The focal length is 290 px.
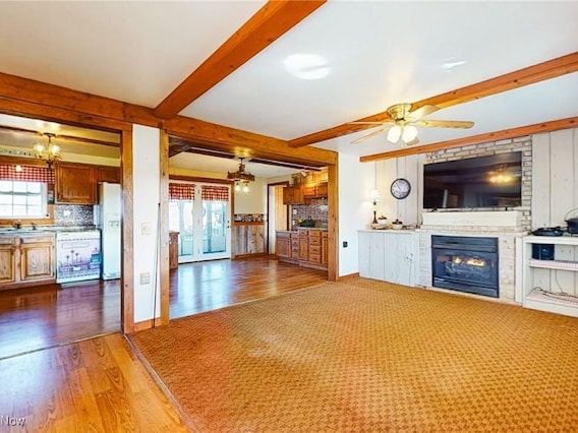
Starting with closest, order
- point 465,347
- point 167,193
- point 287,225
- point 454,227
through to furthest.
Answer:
1. point 465,347
2. point 167,193
3. point 454,227
4. point 287,225

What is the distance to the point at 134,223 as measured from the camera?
10.5ft

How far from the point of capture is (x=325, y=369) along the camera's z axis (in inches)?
92.0

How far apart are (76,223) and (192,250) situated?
258 centimetres

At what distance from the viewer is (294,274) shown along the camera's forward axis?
20.0 feet

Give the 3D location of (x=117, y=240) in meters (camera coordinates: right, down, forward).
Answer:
(-3.18, 0.44, 5.46)

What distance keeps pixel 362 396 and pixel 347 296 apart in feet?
8.03

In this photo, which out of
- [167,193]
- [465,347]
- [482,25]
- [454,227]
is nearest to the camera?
[482,25]

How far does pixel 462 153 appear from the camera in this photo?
15.6ft

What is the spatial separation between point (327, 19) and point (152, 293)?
3127 millimetres

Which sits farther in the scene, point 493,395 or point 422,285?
point 422,285

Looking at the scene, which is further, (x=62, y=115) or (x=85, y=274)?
(x=85, y=274)

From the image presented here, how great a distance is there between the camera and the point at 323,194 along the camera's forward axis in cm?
723

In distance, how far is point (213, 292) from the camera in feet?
15.4

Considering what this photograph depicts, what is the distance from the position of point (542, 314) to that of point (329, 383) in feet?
10.1

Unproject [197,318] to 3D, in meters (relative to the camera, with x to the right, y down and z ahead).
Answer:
(-1.09, 1.23, 3.51)

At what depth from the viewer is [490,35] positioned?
6.32ft

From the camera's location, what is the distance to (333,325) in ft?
10.6

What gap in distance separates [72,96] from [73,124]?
0.27 metres

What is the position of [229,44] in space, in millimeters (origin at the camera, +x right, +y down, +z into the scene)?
(-396, -1150, 1949)

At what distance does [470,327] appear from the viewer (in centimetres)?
311

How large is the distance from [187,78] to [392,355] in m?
2.99

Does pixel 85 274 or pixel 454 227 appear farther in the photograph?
pixel 85 274
